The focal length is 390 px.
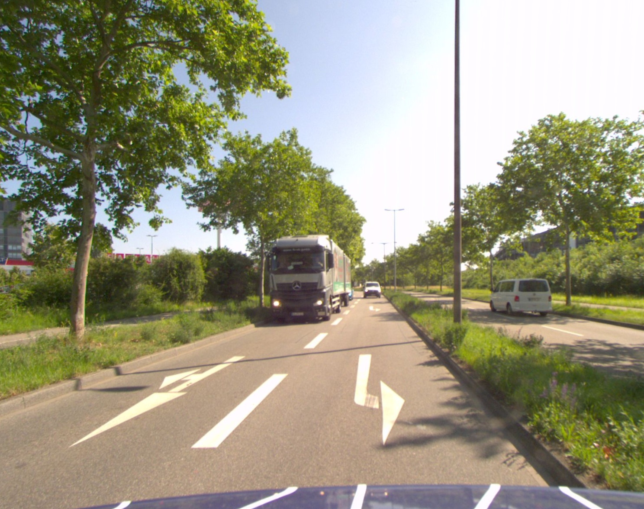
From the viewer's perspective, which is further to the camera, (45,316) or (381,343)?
(45,316)

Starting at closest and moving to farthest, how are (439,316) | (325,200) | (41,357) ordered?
(41,357) → (439,316) → (325,200)

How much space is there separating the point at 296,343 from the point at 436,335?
4.21 m

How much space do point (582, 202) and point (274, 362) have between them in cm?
1758

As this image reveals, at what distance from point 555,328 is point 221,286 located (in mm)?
28866

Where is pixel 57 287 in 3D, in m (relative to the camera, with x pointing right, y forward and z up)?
(-11.82, 19.16, -1.58)

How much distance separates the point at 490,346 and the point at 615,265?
110ft

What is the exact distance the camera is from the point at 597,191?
62.9 ft

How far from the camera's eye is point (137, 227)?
11.9m

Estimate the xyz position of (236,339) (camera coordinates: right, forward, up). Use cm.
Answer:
(-271, 1302, -280)

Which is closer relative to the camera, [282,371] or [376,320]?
[282,371]

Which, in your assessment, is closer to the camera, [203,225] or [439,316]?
[439,316]

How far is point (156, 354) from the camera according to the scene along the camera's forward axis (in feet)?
31.1

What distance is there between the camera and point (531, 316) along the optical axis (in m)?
19.3

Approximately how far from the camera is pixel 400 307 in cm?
2327

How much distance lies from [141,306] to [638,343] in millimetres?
24332

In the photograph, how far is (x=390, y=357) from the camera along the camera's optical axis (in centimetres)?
877

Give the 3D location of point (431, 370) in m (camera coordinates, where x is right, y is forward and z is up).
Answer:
(2.12, 7.19, -2.22)

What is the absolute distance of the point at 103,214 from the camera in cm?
1203

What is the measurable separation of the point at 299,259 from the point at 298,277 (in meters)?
2.29

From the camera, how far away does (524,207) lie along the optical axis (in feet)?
72.4

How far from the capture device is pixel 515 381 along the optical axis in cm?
431

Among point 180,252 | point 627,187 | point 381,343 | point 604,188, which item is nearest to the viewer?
point 381,343
